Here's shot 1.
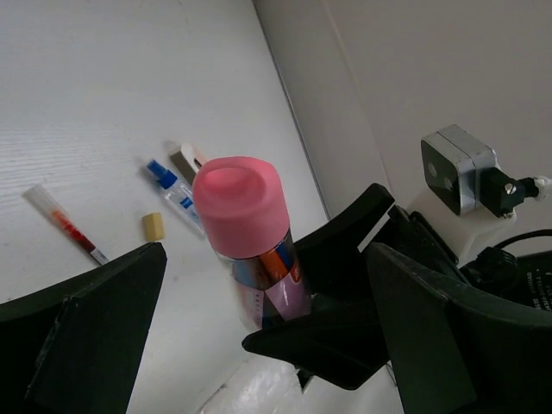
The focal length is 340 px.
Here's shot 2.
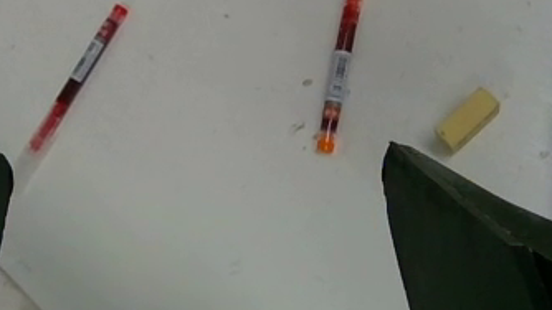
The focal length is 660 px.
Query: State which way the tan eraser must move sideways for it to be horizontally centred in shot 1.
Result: right
